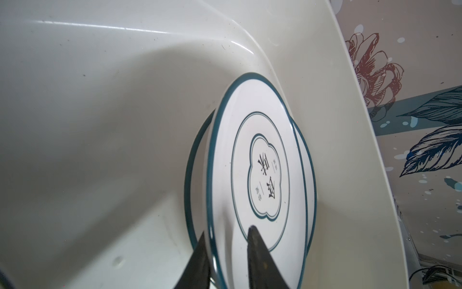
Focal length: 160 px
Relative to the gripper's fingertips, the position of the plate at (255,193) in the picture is higher.
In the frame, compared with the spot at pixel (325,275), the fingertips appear higher.
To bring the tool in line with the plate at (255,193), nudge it right.
